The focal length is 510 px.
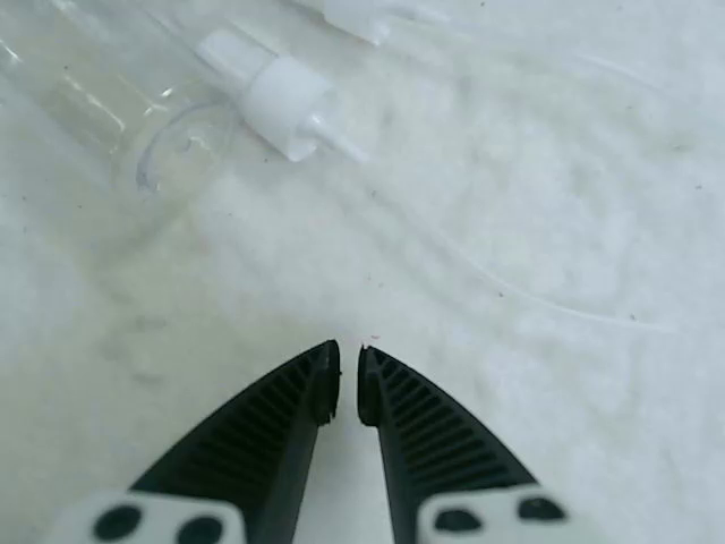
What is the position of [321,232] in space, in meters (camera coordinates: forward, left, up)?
(0.148, 0.015, 0.012)

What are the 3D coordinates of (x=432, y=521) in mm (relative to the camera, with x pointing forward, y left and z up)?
(74, -8, -36)

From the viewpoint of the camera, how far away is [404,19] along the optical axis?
15.6 cm

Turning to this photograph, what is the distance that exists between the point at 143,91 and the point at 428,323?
0.356 feet

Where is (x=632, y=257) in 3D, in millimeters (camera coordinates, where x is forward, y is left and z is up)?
(144, -73, 4)

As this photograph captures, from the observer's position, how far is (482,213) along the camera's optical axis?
0.147 metres

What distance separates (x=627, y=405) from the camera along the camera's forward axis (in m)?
0.138

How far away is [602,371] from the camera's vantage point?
0.139m

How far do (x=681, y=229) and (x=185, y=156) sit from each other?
14.4 cm

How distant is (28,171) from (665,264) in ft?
0.612

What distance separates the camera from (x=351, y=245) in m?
0.147

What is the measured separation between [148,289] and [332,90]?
76 mm

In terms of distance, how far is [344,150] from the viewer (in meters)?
0.149

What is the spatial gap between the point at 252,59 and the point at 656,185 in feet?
0.394

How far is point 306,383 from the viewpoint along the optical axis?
112 millimetres

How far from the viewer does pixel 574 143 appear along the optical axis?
0.149m

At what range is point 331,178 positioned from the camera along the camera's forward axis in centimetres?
15.0

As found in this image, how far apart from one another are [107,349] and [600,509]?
0.140 meters
